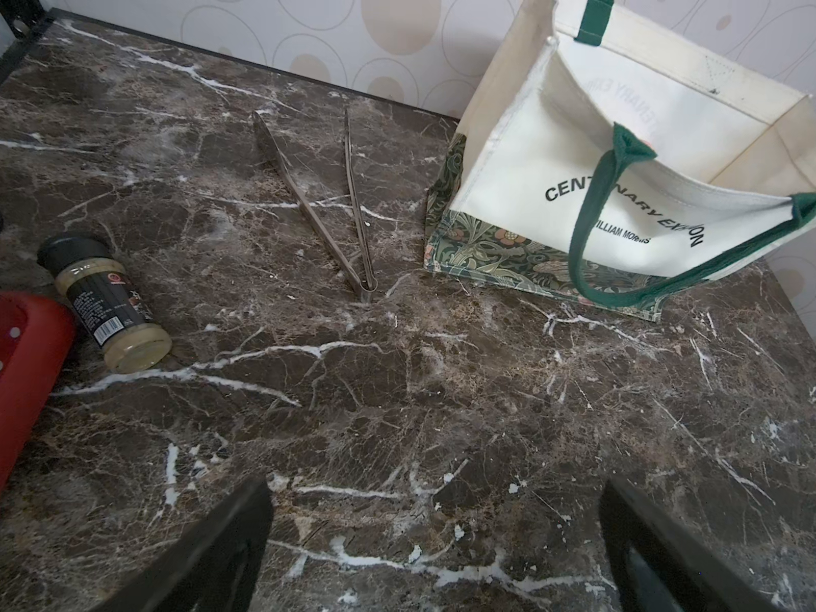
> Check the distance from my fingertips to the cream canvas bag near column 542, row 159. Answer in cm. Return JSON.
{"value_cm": 26.5}
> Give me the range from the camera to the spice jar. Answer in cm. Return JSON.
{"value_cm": 24.7}
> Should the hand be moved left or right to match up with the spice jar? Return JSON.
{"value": "left"}
